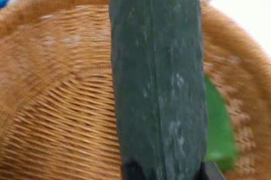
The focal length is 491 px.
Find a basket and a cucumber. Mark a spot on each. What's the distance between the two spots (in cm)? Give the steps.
Basket: pixel (33, 103), depth ~ 39.9 cm
Cucumber: pixel (157, 86), depth ~ 17.6 cm
Gap across the image ~ 7.1 cm
Depth gap = 39.9 - 17.6 = 22.3 cm
Total distance = sqrt(gap across the image**2 + depth gap**2) = sqrt(7.1**2 + 22.3**2) = 23.4 cm
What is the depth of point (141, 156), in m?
0.180
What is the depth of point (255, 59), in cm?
35.9
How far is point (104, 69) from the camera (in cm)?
41.1
